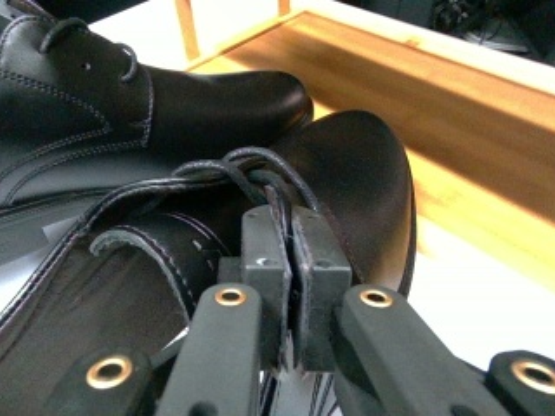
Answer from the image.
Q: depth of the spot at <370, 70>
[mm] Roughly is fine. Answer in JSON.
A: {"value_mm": 375}
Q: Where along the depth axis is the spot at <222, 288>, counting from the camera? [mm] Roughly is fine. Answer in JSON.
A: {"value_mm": 70}
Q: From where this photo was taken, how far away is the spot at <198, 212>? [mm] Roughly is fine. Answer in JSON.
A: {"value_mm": 110}
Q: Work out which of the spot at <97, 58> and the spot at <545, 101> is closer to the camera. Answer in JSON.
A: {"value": "spot at <97, 58>"}
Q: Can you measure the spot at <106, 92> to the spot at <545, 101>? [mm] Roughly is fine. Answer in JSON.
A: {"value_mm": 344}
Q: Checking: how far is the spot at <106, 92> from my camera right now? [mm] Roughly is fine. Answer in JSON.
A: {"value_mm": 170}
